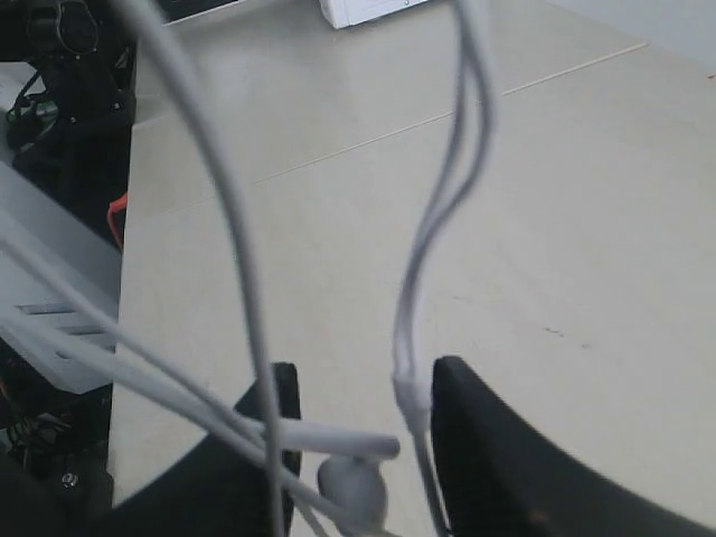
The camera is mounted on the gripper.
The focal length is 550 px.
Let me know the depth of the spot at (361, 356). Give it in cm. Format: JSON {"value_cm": 44.7}
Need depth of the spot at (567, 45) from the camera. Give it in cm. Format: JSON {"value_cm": 78.0}
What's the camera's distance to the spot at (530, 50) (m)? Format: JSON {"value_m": 0.791}
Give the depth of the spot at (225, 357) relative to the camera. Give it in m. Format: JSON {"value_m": 0.478}
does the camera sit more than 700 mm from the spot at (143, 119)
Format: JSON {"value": true}
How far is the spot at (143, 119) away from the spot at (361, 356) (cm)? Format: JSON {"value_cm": 67.7}
